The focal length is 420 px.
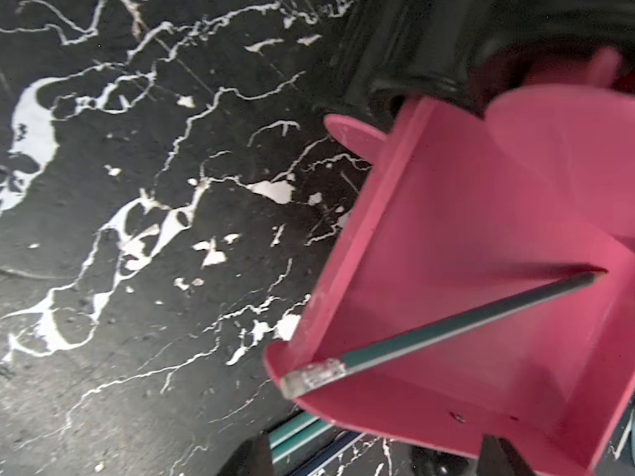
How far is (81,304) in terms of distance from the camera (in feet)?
0.66

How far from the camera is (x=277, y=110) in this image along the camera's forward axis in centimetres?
21.4

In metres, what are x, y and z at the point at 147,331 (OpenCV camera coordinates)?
(-0.077, 0.040, 0.212)

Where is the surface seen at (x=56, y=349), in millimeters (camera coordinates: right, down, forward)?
(-110, 44, 201)

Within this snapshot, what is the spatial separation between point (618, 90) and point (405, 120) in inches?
2.76

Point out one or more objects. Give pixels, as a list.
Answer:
- pulled-out pink drawer (444,205)

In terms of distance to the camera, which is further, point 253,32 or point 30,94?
point 253,32

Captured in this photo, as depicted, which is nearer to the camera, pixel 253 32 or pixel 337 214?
pixel 253 32

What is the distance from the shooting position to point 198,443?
227 millimetres

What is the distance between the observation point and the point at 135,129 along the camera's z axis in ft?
0.65

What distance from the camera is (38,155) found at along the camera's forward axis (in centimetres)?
18.8

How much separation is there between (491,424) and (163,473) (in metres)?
0.16

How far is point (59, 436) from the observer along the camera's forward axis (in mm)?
207

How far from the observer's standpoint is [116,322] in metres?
0.21

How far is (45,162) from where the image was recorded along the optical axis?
0.620 ft

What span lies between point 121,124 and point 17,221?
2.12 inches

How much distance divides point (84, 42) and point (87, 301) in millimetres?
103
